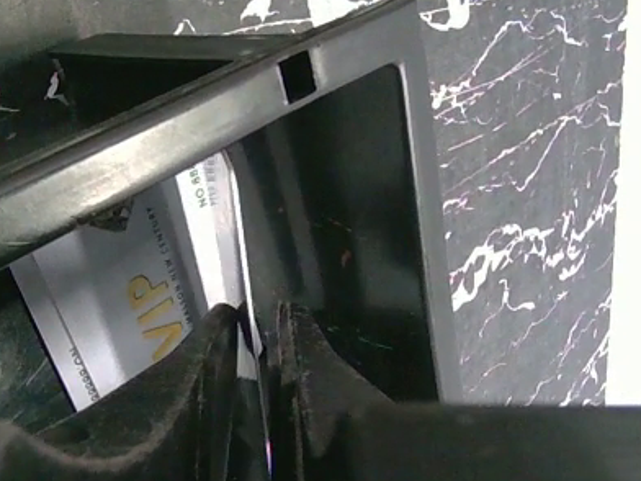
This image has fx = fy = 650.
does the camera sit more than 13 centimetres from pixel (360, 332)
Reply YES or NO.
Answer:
YES.
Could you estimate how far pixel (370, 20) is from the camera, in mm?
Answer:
111
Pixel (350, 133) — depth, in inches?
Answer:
5.5
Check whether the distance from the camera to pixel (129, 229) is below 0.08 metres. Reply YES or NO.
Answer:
NO.
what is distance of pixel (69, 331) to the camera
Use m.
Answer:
0.161
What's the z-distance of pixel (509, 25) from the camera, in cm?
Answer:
29.4
